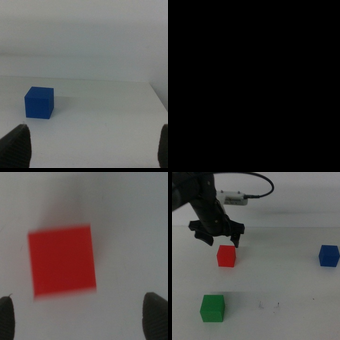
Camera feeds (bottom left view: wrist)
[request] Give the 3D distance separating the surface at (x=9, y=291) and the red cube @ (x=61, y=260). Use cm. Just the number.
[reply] 8.1
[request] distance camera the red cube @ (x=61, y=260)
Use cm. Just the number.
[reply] 16.0
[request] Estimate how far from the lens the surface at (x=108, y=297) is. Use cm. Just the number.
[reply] 21.7
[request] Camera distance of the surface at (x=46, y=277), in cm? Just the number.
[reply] 16.0
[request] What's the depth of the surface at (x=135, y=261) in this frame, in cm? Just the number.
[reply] 21.7
